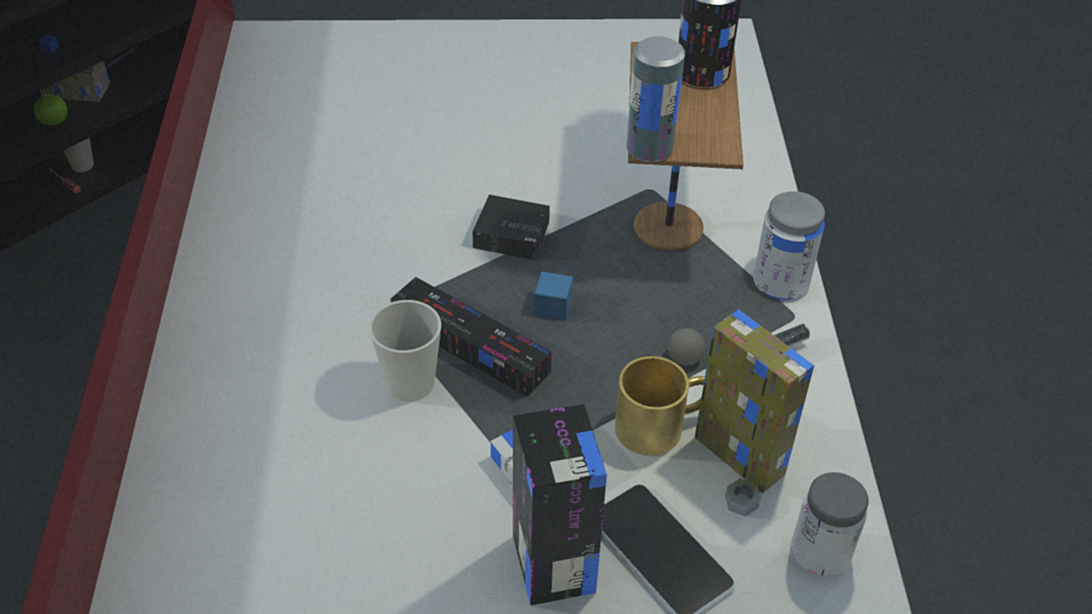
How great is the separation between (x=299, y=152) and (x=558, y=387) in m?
0.542

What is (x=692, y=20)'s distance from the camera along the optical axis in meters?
1.408

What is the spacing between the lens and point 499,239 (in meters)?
1.545

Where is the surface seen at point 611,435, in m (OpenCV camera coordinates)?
(0.072, 0.141, 1.368)

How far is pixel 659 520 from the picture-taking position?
1281mm

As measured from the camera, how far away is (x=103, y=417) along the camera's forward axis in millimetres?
1256

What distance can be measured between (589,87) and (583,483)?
34.00 inches

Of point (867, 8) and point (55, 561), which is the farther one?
point (867, 8)

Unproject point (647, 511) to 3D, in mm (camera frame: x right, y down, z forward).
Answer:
(106, 212, 1289)

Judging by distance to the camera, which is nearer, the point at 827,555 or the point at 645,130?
the point at 827,555

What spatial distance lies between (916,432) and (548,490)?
1.371m

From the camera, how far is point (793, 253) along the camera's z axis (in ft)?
4.766

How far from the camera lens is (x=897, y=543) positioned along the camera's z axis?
2.109 m

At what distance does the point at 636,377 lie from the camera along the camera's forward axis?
1357mm

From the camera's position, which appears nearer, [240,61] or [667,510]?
[667,510]

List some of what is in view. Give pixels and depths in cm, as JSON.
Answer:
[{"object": "jar", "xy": [829, 524], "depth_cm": 118.5}, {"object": "box", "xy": [752, 399], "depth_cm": 124.7}]

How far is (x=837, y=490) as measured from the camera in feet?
3.932

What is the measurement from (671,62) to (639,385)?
352mm
